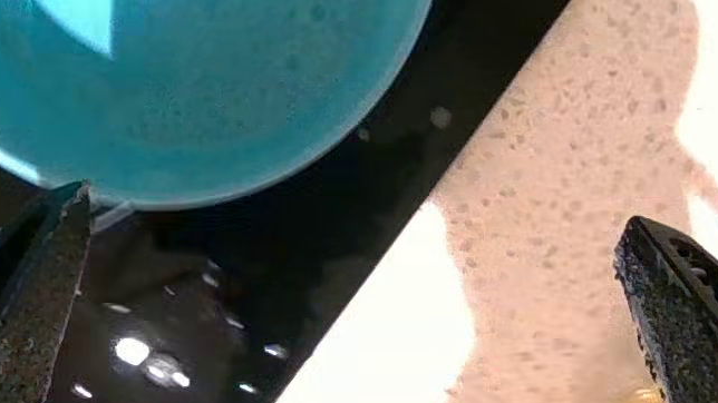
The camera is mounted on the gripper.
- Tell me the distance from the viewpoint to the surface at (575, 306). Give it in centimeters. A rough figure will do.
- The depth is 23 cm.
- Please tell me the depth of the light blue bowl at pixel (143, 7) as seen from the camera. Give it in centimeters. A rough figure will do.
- Its depth is about 19 cm.
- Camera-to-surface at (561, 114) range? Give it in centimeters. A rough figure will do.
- 21 cm or so.
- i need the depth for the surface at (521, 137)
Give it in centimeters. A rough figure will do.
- 21 cm, roughly.
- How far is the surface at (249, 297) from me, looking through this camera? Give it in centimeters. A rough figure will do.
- Maybe 21 cm.
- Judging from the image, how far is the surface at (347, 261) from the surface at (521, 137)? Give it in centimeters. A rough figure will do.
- My estimate is 6 cm.
